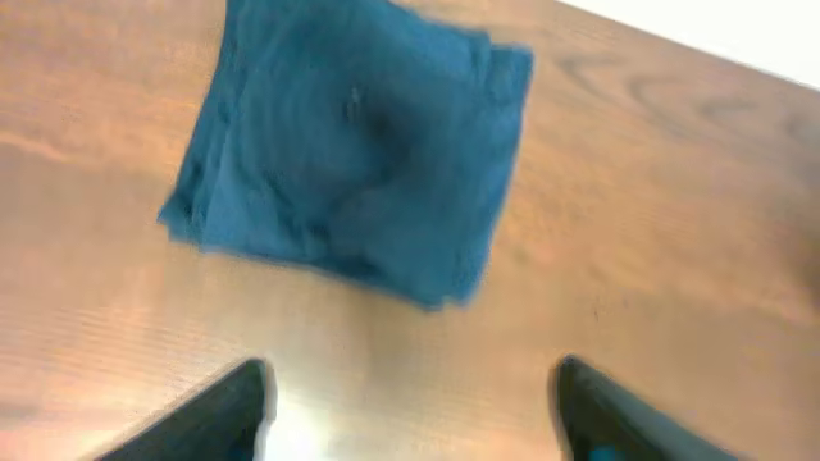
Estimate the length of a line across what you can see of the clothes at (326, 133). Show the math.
True size: about 28.6 cm
Endpoints: (206, 100), (508, 184)
Apparent size = sqrt((508 - 206)^2 + (184 - 100)^2) = 313 px
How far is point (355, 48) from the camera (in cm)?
33.5
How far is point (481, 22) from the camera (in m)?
0.484
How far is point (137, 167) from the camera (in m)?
0.362
